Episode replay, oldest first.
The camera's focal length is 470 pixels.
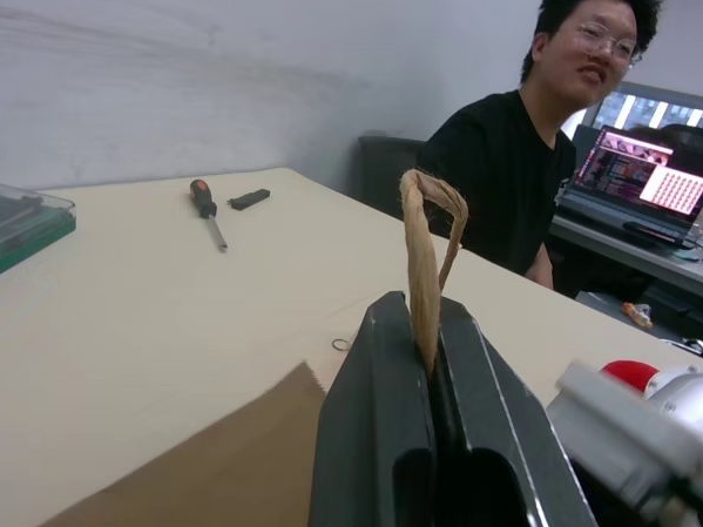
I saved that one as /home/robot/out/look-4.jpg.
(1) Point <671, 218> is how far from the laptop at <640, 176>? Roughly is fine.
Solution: about 14 centimetres
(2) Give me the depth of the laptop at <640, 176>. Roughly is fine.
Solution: about 124 centimetres
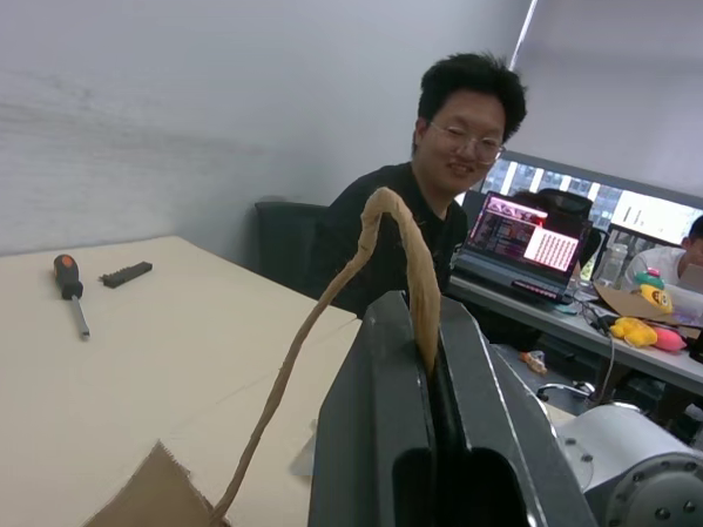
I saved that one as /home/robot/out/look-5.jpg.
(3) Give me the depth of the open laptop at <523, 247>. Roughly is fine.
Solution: about 138 centimetres
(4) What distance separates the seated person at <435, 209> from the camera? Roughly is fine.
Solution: about 92 centimetres
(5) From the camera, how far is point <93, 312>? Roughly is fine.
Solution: about 56 centimetres
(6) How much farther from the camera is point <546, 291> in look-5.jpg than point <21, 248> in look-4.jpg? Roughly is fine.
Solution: 77 centimetres
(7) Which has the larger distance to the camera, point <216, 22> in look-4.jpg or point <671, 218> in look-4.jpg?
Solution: point <671, 218> in look-4.jpg
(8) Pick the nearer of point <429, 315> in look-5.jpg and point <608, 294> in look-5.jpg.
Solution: point <429, 315> in look-5.jpg
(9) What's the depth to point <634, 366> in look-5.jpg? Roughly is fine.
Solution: about 104 centimetres
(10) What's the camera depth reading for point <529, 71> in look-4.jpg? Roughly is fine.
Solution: about 91 centimetres
